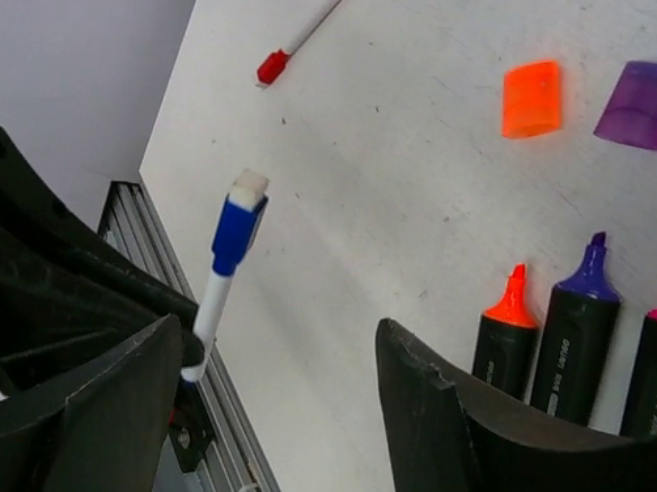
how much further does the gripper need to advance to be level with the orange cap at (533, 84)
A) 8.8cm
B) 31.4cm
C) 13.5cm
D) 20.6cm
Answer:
C) 13.5cm
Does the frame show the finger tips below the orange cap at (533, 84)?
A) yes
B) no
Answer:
A) yes
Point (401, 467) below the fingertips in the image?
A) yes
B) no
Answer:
A) yes
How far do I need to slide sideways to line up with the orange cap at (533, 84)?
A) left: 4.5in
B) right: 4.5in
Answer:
B) right: 4.5in
